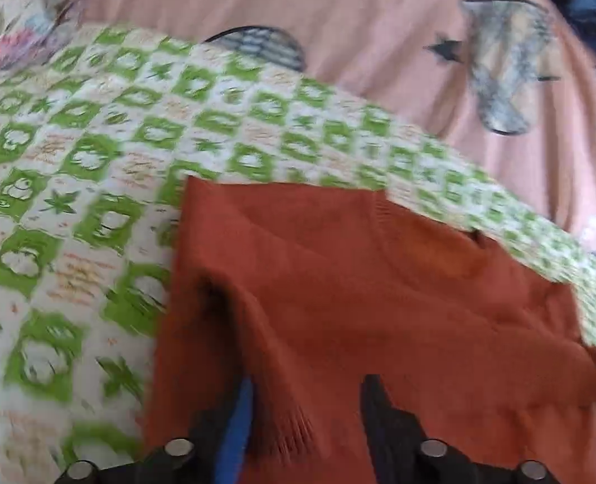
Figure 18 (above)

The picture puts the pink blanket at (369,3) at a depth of 321 mm.
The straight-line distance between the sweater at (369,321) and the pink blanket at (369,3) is 349 mm.
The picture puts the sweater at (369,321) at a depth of 205 mm.
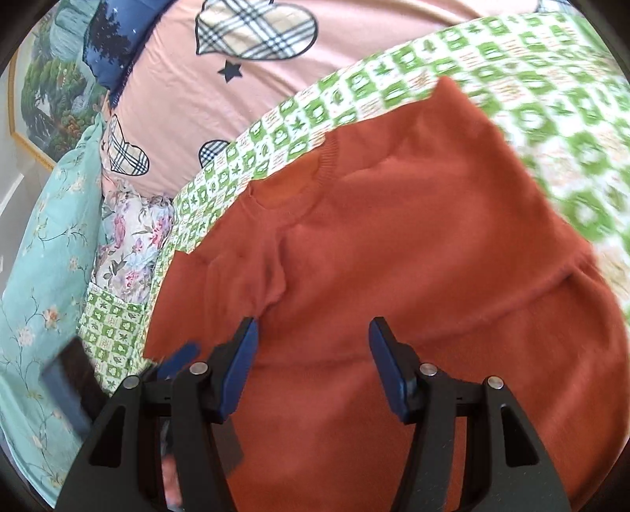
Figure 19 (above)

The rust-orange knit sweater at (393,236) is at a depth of 181 mm.
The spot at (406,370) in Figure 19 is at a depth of 75 mm.
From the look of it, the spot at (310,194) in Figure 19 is 269 mm from the camera.
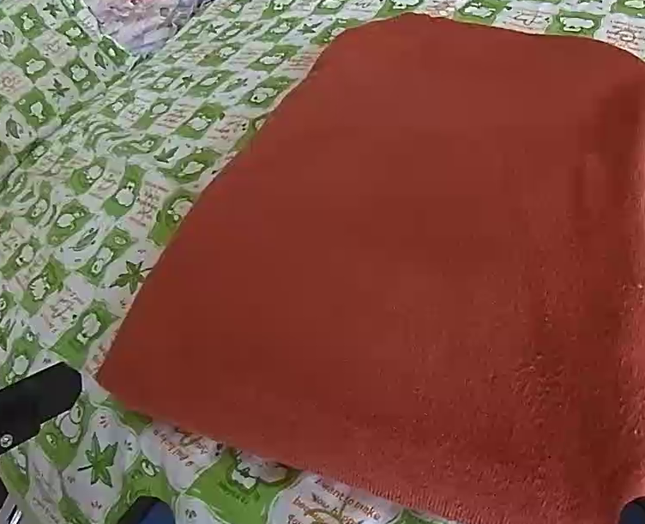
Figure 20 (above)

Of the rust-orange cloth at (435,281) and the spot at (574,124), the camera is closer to the rust-orange cloth at (435,281).
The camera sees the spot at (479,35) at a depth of 316 mm.
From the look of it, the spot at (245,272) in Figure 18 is 199 mm from the camera.
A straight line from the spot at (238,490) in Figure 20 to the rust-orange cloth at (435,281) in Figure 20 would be 115 mm long.
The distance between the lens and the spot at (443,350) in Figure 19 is 124 mm.
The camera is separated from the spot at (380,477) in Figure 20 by 171 mm.
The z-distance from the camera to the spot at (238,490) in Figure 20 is 200 mm.
